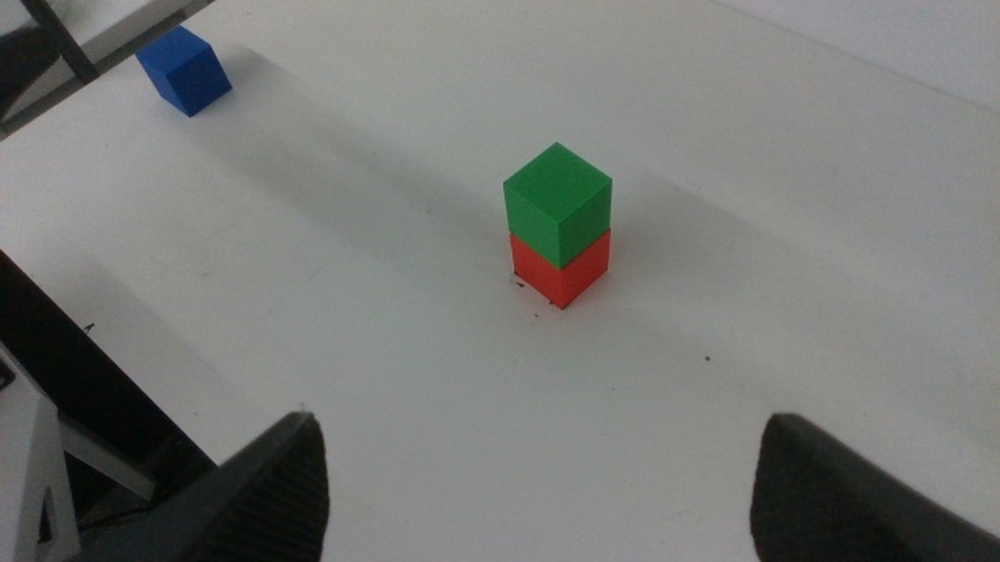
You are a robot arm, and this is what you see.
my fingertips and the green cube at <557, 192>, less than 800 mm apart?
Yes
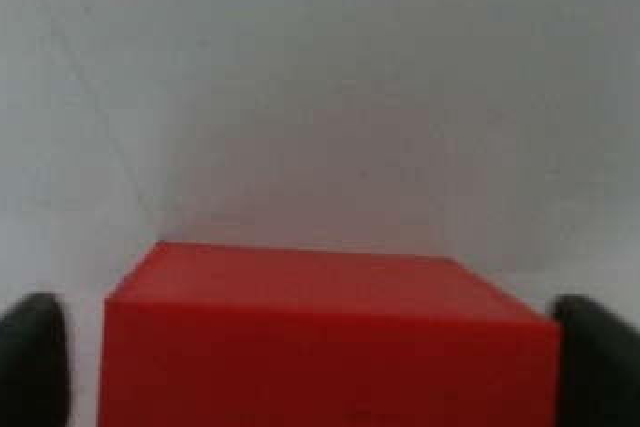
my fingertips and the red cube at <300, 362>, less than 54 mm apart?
Yes
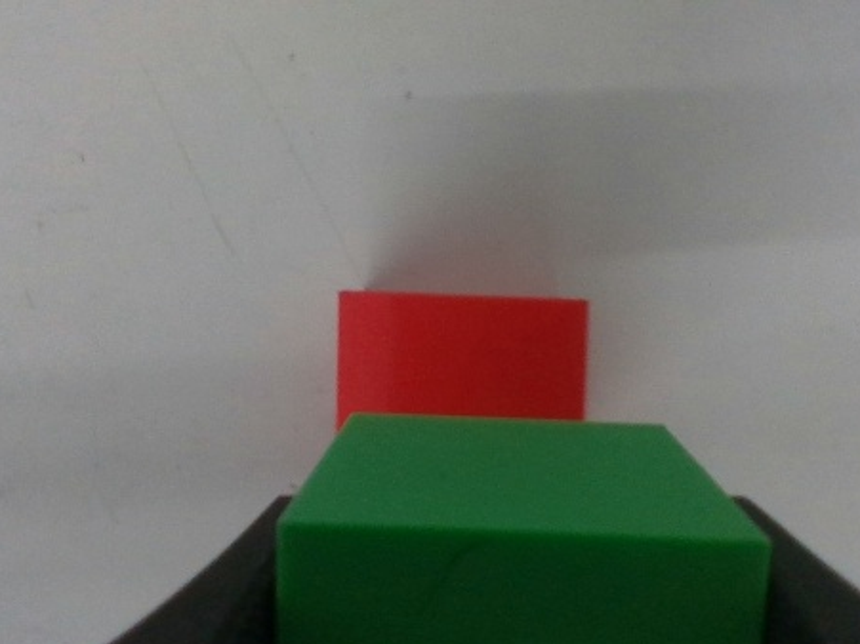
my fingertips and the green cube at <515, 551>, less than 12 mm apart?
No
